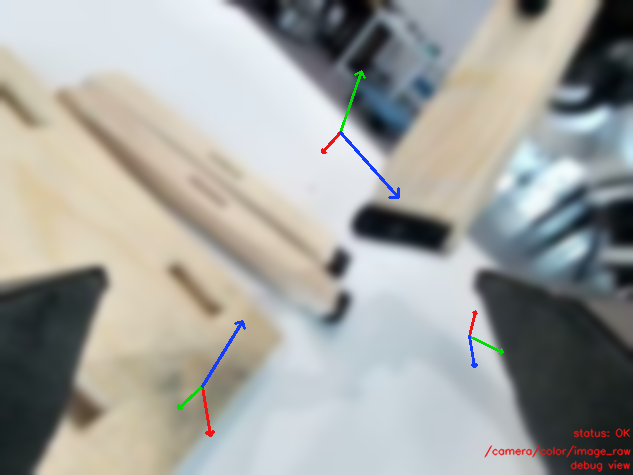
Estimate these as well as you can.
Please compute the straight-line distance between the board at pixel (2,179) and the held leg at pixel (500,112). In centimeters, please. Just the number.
21.8
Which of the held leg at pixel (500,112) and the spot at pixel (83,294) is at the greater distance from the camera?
held leg at pixel (500,112)
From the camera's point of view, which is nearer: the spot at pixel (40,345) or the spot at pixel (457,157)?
spot at pixel (40,345)
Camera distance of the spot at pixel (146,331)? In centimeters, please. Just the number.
17.8
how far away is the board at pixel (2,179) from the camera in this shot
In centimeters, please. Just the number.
18.1
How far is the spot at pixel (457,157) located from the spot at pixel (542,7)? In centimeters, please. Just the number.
8.3
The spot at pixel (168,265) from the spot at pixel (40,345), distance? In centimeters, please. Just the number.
14.4
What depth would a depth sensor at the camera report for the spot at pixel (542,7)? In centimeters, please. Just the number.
19.7
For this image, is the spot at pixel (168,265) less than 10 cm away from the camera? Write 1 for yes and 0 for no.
0
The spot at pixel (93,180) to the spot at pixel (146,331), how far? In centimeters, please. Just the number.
9.3
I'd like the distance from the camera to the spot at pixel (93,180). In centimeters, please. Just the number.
21.7
